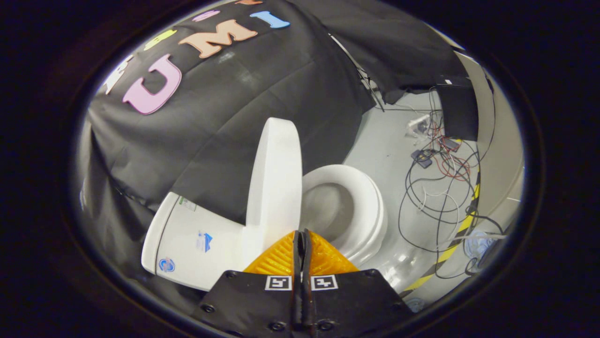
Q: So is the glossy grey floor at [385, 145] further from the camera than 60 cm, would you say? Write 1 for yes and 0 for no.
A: 1
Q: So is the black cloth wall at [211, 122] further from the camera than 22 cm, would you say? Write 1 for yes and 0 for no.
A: 1
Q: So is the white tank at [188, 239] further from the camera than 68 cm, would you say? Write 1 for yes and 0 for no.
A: 0
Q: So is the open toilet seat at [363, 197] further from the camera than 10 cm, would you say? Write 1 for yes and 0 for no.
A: 1
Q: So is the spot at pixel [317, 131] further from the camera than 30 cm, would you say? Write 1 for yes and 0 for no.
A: 1
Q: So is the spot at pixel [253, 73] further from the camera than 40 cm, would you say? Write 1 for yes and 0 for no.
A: 1
